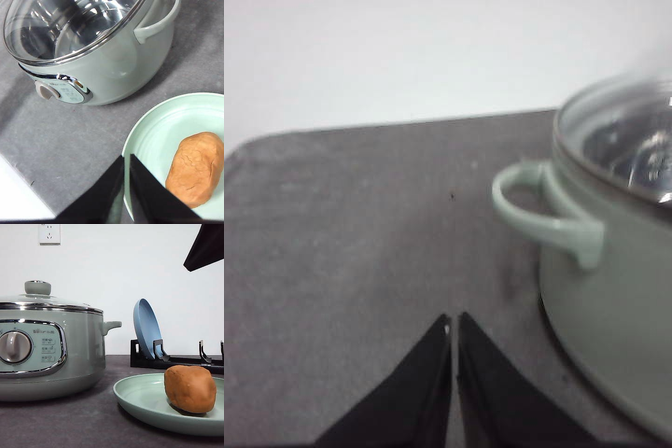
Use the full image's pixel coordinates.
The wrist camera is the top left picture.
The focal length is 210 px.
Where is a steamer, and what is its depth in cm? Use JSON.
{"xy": [90, 52], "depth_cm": 24.2}
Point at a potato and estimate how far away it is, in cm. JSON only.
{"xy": [197, 168], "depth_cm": 22.2}
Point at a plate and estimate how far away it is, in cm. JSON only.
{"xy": [169, 126], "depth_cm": 30.6}
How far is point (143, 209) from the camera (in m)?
0.075
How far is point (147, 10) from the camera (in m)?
0.249
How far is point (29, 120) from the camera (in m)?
0.422
